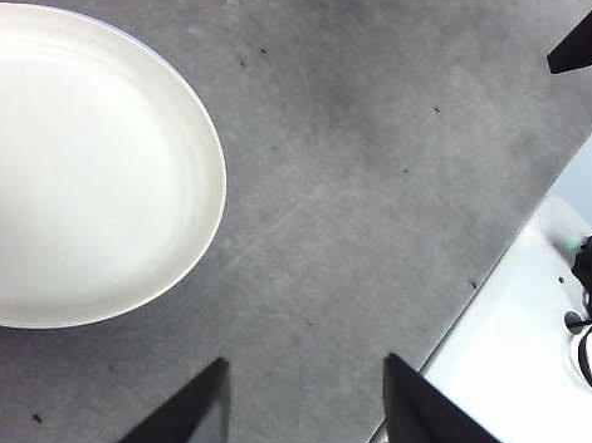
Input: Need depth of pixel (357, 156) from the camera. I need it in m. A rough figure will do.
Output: 0.45 meters from the camera.
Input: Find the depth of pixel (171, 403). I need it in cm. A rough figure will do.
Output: I'd estimate 10 centimeters.
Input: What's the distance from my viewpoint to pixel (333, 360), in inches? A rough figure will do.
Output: Roughly 15 inches from the viewpoint.
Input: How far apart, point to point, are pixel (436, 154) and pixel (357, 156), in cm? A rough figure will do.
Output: They're about 8 centimeters apart.
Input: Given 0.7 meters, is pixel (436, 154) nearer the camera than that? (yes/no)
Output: yes
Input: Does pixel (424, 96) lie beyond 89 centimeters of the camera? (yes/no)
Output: no
